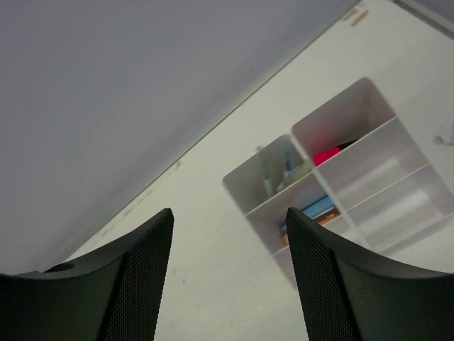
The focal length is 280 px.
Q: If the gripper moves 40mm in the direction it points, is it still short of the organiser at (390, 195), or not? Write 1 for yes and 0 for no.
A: 1
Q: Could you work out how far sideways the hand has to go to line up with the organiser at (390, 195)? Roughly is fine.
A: 18cm right
